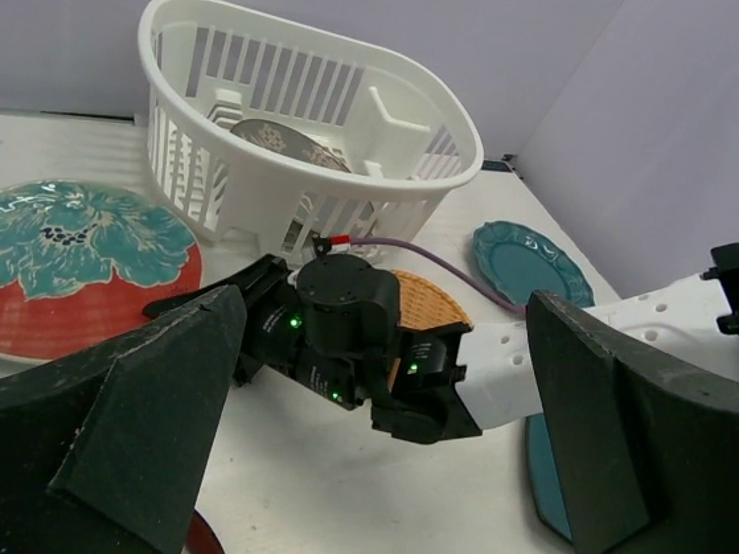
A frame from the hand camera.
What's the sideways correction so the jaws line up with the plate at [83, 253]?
295 mm left
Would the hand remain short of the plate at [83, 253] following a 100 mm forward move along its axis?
yep
